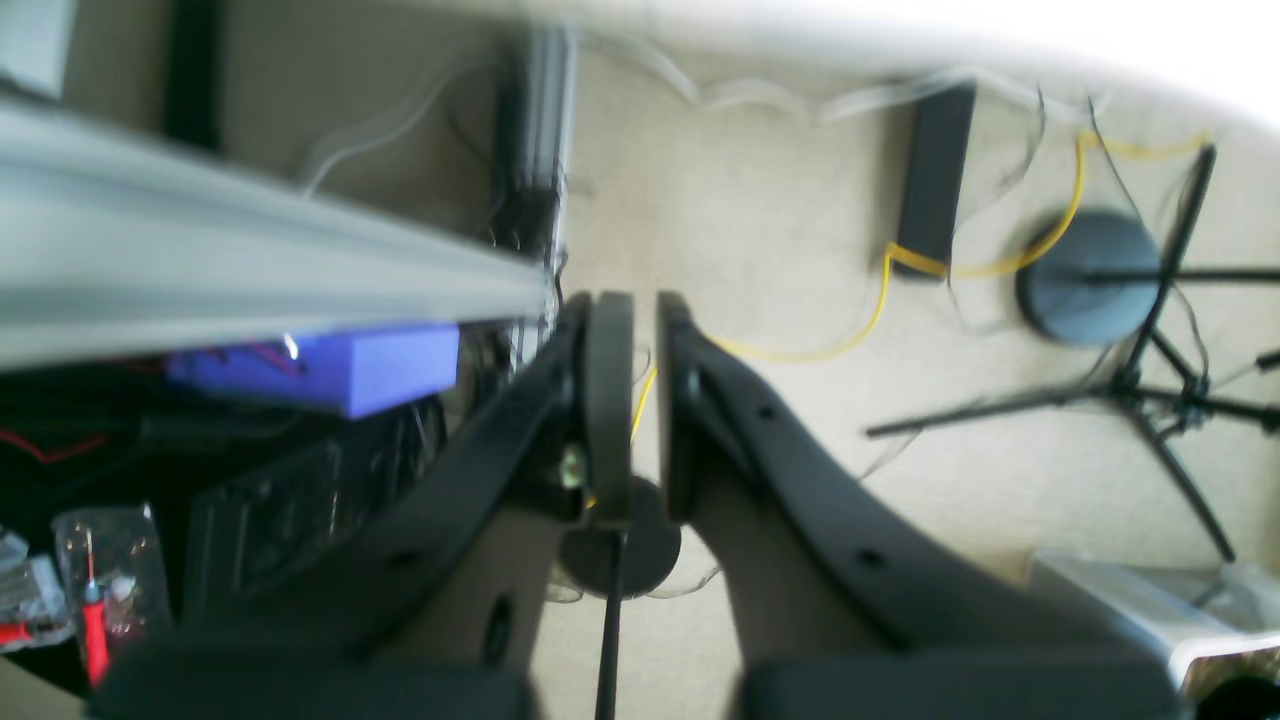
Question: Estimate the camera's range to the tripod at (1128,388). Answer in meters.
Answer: 0.929 meters.

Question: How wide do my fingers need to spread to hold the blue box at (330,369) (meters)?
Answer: 0.034 meters.

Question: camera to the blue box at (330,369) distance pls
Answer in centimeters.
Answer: 25.6 centimeters.

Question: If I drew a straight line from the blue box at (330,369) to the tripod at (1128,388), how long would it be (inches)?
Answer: 46.8 inches.

